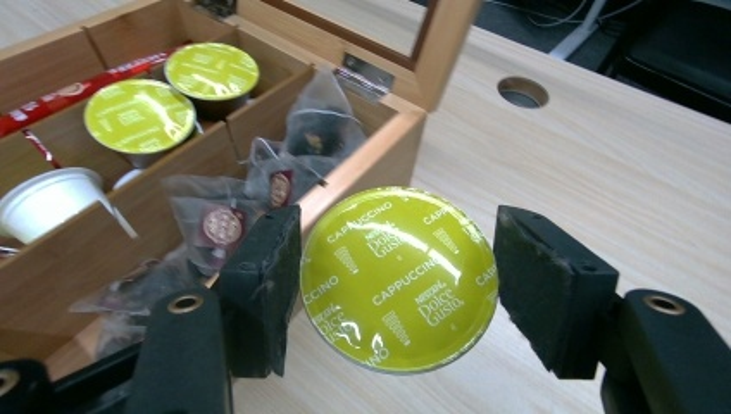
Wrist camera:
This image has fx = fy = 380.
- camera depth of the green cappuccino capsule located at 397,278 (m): 0.088
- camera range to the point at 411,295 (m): 0.087
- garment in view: No.
